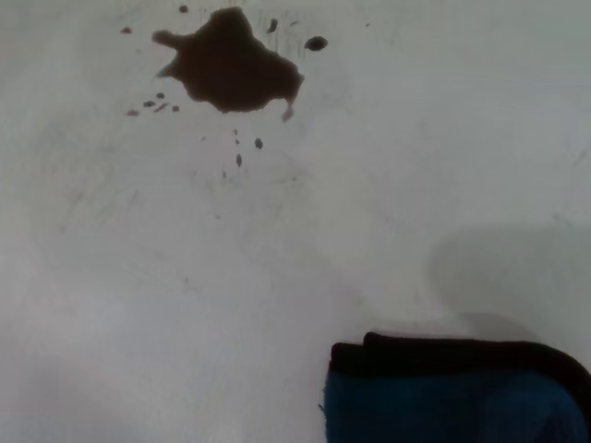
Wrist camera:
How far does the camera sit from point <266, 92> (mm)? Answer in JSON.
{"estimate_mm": 212}
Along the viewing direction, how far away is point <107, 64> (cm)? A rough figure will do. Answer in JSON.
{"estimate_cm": 22}
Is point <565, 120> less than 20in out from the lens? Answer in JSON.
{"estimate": true}
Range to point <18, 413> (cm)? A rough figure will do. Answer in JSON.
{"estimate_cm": 18}
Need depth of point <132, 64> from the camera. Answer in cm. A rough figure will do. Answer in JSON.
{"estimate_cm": 22}
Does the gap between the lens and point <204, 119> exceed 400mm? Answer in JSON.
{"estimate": false}
